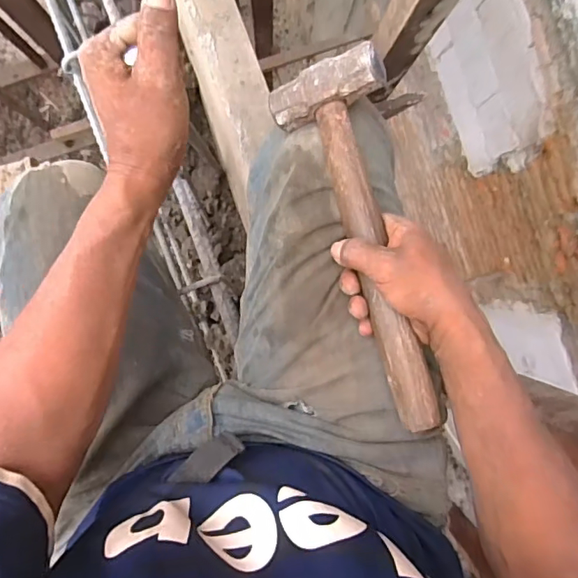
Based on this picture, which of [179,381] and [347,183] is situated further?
[179,381]

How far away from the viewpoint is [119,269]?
348 mm

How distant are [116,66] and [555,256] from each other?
166.9 centimetres

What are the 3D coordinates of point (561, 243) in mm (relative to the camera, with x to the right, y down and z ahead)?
(856, -141, 1599)

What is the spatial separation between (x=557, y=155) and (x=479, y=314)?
133.0cm

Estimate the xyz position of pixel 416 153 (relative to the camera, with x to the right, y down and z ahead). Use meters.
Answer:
(0.623, -0.664, 2.491)

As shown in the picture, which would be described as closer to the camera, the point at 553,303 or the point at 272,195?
the point at 272,195

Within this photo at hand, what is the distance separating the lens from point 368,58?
41.1 cm

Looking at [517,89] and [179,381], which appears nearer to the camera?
[179,381]

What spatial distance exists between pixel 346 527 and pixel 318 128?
32.0 cm

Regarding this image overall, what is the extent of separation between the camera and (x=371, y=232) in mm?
413

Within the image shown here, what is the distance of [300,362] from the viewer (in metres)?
0.440

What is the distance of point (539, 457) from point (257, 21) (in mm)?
1608

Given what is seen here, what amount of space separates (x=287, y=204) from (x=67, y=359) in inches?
8.86

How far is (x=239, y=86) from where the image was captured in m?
0.533

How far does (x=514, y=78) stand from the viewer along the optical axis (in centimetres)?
154.8

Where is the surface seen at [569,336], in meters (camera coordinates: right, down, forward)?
(0.969, 0.162, 1.757)

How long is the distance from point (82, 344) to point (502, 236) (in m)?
1.973

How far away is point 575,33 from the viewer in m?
1.212

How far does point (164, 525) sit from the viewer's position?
0.297 metres

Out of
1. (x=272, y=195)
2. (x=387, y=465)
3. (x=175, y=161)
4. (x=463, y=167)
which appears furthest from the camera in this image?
(x=463, y=167)

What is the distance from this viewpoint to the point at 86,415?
34.2 cm

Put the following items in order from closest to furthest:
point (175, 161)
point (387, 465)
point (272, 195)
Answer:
point (175, 161)
point (387, 465)
point (272, 195)
